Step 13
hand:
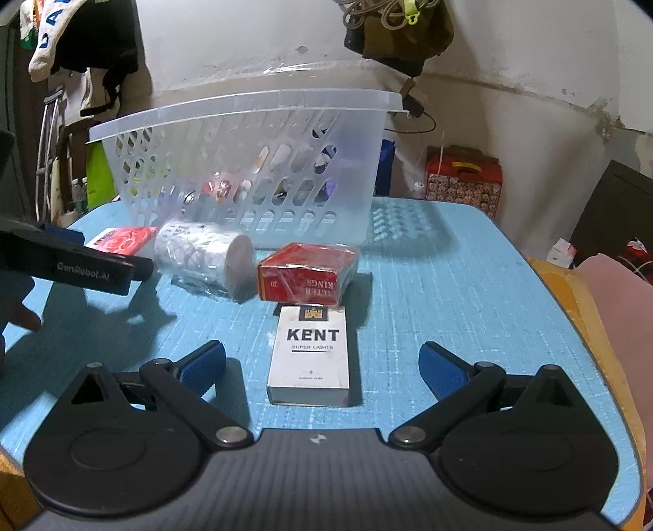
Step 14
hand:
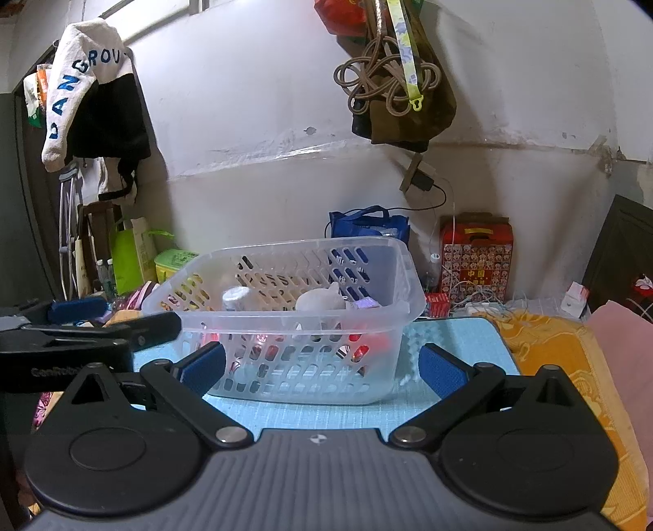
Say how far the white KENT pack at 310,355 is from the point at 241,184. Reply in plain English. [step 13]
Straight-line distance, the white KENT pack at 310,355 to the point at 241,184: 0.146 m.
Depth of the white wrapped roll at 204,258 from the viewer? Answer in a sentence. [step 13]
The distance between the lens and the white wrapped roll at 204,258 is 0.184 m.
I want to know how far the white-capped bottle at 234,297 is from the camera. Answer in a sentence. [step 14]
The white-capped bottle at 234,297 has a depth from the camera of 0.382 m.
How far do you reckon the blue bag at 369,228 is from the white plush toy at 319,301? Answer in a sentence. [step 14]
A straight line from the blue bag at 369,228 to the white plush toy at 319,301 would be 0.603 m long.
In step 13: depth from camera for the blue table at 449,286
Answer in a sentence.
The image puts the blue table at 449,286 at a depth of 0.209 m.
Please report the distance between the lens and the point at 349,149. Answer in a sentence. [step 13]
Relative to the camera, the point at 349,149 sits at a depth of 0.197 m.
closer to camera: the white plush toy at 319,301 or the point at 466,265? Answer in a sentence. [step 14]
Between the point at 466,265 and the white plush toy at 319,301, the nearer to the camera turns out to be the white plush toy at 319,301.
